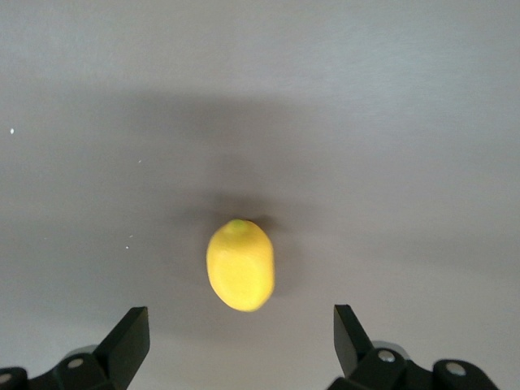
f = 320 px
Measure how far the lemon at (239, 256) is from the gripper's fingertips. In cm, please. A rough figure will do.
Around 11 centimeters

